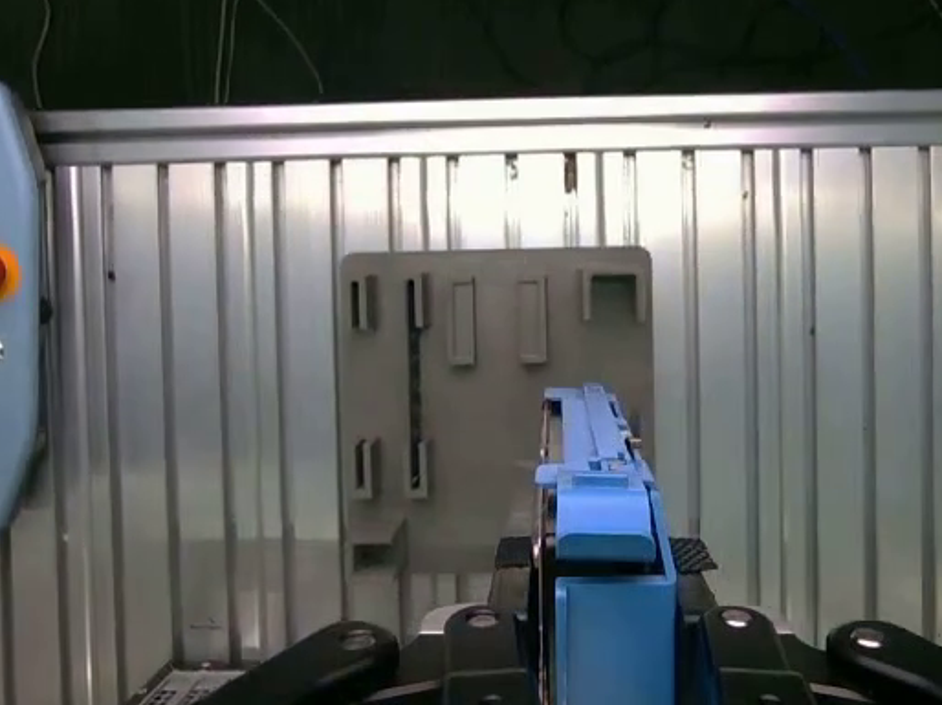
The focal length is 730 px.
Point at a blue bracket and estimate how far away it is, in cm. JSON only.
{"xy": [613, 654], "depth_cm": 12.6}
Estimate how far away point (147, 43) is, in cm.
135.1
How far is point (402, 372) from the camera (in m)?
0.487
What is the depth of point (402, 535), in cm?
48.6
